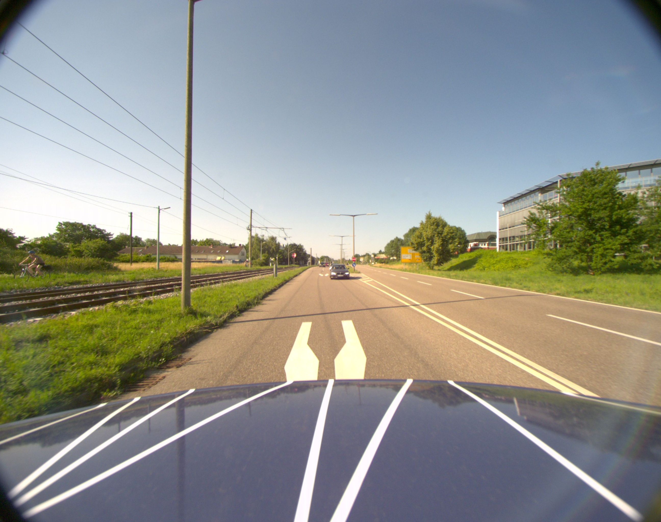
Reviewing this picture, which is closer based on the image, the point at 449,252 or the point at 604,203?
the point at 604,203

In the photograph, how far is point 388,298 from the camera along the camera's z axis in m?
11.1

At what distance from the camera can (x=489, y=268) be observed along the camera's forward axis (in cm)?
3302

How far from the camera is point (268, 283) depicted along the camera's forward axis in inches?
642

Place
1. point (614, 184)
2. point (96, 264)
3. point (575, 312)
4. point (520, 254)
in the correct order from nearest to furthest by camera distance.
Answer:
point (575, 312)
point (614, 184)
point (96, 264)
point (520, 254)

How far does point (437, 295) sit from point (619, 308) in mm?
5768

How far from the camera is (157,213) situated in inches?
1093

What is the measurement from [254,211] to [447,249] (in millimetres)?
32743

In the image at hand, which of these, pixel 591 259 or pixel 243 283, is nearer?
pixel 243 283

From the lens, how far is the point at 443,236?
37.3 meters

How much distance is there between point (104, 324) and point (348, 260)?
31.1m

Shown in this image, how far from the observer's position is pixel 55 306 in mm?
6610

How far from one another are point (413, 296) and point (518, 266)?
1050 inches

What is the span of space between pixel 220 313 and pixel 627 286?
68.1ft

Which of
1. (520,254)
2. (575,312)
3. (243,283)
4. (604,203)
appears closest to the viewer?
(575,312)

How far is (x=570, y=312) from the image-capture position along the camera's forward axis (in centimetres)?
736

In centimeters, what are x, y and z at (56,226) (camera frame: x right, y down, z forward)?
(-8689, -1172, 7323)

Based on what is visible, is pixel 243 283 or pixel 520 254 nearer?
pixel 243 283

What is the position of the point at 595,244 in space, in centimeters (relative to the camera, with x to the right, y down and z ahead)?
(2282, -164, 2011)

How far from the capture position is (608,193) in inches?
709

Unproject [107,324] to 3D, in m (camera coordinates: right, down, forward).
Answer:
(-4.71, 1.28, 4.88)

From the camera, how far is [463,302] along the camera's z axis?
31.1 feet

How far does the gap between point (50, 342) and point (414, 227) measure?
76.6 meters
